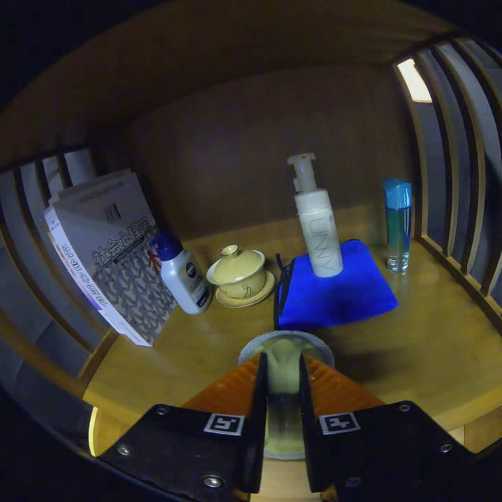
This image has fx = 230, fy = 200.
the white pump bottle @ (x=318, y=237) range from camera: 28.1 centimeters.
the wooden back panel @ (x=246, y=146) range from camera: 29.5 centimeters.
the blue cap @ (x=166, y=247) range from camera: 26.5 centimeters.
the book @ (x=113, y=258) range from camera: 23.4 centimeters.
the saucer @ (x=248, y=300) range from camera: 29.6 centimeters.
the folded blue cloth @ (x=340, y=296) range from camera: 26.5 centimeters.
